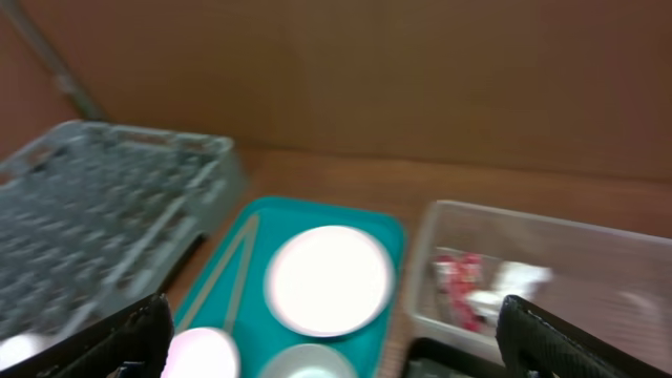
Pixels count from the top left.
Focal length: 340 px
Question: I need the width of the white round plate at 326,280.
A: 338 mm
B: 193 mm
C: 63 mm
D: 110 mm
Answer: B: 193 mm

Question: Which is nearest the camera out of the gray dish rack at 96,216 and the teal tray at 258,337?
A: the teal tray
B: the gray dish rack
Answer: A: the teal tray

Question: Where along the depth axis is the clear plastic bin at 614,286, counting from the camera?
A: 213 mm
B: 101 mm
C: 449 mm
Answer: C: 449 mm

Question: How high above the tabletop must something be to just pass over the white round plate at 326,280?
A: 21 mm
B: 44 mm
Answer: A: 21 mm

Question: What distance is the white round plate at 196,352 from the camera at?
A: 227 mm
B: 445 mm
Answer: B: 445 mm

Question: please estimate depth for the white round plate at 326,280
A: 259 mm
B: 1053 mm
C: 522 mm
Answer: C: 522 mm

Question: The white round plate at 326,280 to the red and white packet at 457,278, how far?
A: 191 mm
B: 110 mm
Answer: A: 191 mm

